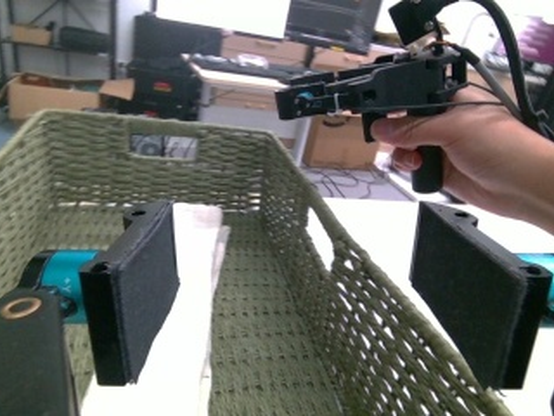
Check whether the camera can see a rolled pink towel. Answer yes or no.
No.

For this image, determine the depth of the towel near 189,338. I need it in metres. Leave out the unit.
0.29

